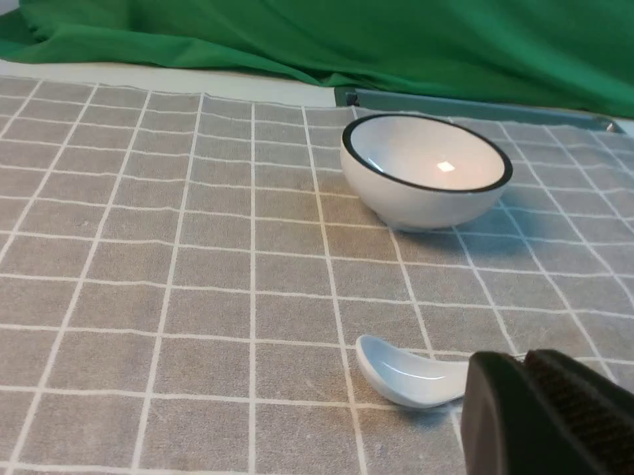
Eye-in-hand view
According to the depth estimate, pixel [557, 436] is 89 mm from the camera.
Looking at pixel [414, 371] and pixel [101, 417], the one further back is pixel [414, 371].
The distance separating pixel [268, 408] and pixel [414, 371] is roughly 74 mm.
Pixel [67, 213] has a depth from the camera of 371 mm.
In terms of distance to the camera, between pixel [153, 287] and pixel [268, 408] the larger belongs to pixel [153, 287].
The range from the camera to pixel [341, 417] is 277 mm.
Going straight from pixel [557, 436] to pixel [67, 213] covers 345 mm.
